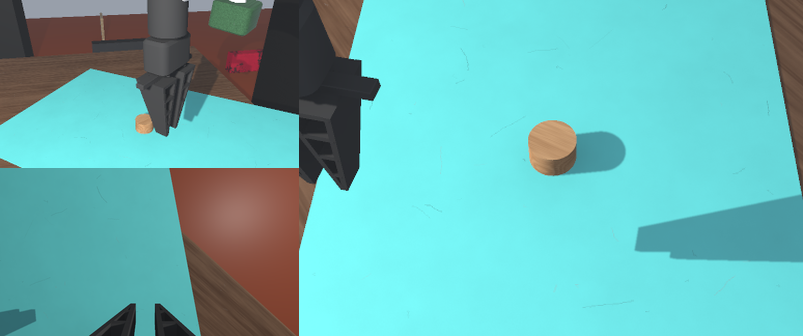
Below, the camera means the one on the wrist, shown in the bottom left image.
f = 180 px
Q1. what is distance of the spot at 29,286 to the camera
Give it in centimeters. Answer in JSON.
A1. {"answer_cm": 27.8}

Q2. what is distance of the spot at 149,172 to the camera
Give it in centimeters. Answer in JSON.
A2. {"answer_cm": 25.7}

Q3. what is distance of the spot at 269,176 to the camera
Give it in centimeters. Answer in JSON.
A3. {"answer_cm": 102.6}

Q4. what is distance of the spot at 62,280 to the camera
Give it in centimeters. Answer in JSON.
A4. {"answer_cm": 27.6}

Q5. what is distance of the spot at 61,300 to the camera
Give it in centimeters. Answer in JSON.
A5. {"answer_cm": 27.9}

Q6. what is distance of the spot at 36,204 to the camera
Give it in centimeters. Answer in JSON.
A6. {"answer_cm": 26.6}

